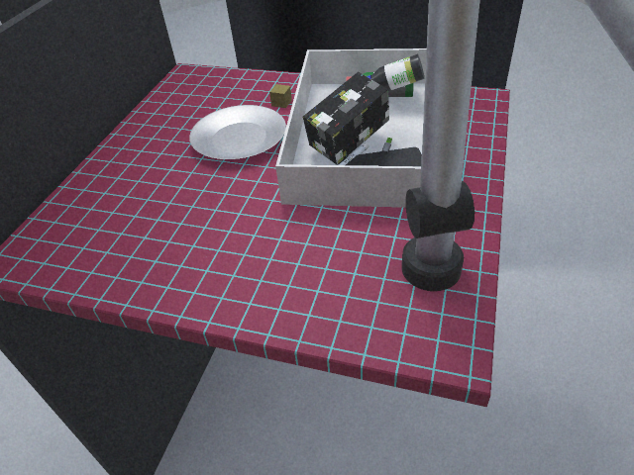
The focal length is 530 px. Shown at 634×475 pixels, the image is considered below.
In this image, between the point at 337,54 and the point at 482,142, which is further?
the point at 337,54

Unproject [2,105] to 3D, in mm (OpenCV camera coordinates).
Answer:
(-471, -198, 789)

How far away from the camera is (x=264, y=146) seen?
3.045 ft

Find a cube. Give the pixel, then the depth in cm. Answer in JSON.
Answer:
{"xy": [280, 96], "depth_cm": 102.4}

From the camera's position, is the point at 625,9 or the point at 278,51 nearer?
the point at 625,9

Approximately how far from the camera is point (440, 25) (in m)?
0.487

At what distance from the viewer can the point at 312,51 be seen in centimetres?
104.5

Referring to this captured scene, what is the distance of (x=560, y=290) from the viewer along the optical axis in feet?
5.839

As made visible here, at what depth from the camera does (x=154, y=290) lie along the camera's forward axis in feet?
2.373

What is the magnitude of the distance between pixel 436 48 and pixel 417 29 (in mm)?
898

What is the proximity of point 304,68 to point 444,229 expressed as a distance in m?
0.515

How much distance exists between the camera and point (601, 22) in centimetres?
31.6

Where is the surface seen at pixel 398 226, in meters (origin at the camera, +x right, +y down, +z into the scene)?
(0.121, -0.017, 0.782)

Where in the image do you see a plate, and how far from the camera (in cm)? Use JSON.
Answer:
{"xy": [238, 132], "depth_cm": 98.3}

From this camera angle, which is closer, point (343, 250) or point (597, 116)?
point (343, 250)

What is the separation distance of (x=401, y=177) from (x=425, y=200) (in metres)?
0.167

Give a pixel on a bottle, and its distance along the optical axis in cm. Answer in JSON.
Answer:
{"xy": [399, 73], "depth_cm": 94.9}

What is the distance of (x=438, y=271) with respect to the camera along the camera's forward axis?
2.191 ft

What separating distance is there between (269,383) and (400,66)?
103.9 cm

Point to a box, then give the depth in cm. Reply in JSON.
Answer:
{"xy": [347, 117], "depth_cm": 83.6}

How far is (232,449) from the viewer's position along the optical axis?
146.3cm
